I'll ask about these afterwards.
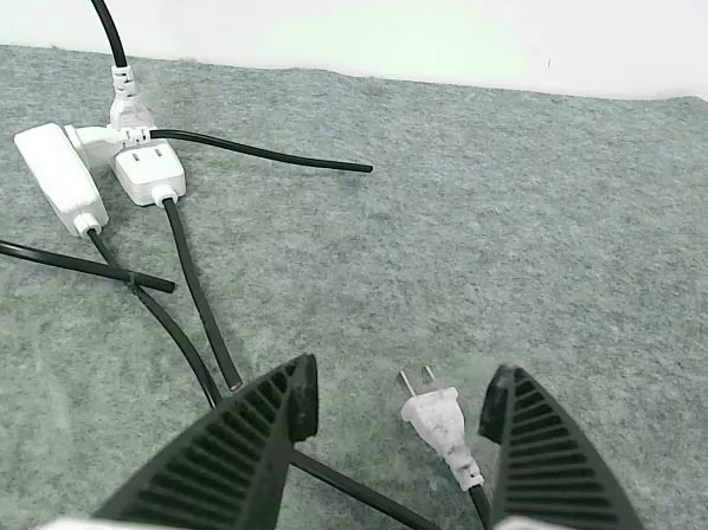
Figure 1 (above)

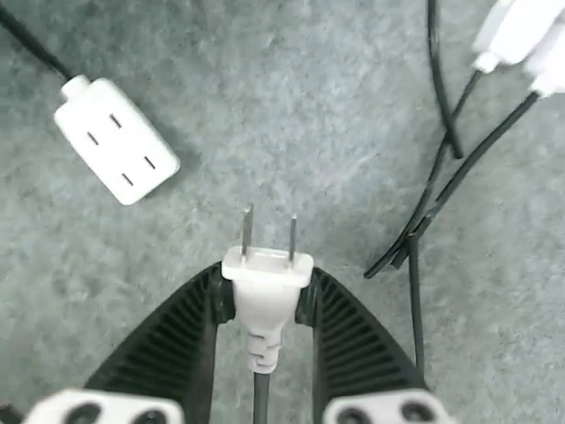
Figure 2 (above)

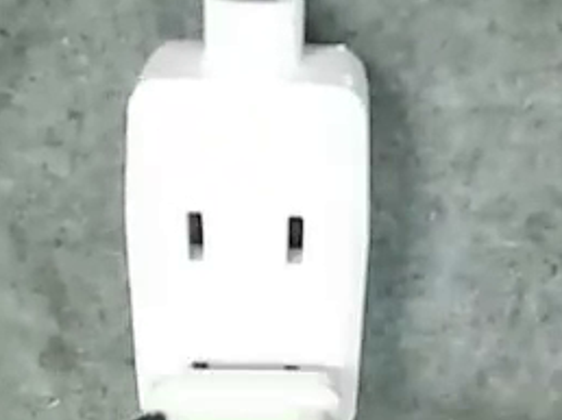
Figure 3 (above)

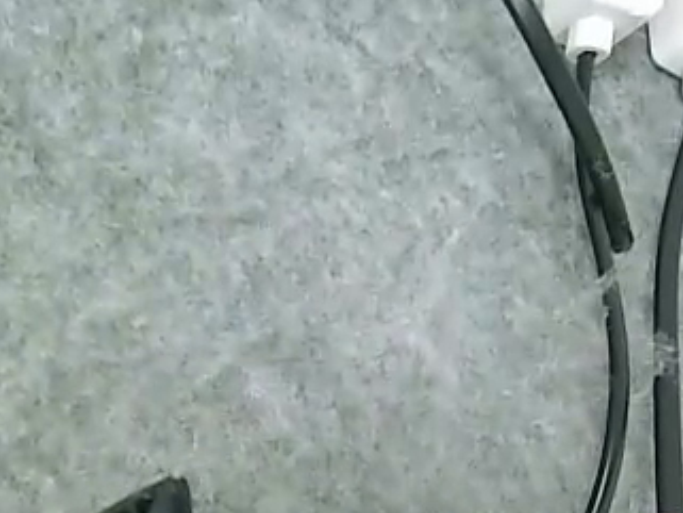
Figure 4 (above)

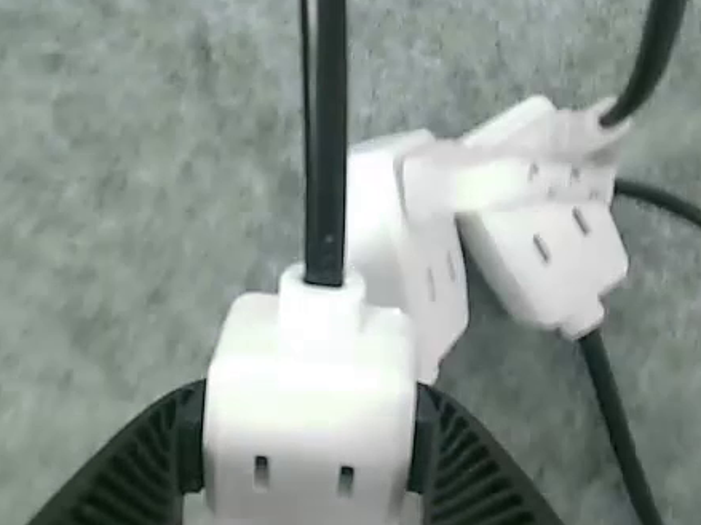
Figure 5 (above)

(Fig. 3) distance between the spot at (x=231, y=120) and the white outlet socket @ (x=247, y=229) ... 1.3 cm
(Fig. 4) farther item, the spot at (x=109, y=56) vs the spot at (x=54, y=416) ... the spot at (x=109, y=56)
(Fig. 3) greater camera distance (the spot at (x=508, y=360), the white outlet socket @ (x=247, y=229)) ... the spot at (x=508, y=360)
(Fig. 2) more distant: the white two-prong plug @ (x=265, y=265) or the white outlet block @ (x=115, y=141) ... the white outlet block
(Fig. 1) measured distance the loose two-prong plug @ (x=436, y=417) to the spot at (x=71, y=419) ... 13.2 cm
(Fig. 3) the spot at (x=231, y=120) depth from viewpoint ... 11.1 cm
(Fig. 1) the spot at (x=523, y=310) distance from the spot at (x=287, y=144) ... 16.5 cm
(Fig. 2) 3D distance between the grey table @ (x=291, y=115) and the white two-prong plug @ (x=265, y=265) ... 10.6 cm
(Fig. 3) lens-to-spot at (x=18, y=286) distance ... 14.7 cm
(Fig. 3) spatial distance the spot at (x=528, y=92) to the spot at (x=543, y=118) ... 0.4 cm
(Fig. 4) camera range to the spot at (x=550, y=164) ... 22.3 cm
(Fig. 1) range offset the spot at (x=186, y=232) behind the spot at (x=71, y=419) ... 6.8 cm
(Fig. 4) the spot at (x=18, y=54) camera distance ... 17.5 cm
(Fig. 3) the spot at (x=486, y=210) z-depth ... 13.3 cm
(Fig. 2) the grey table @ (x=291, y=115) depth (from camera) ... 20.3 cm
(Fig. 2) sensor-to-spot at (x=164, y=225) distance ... 20.2 cm
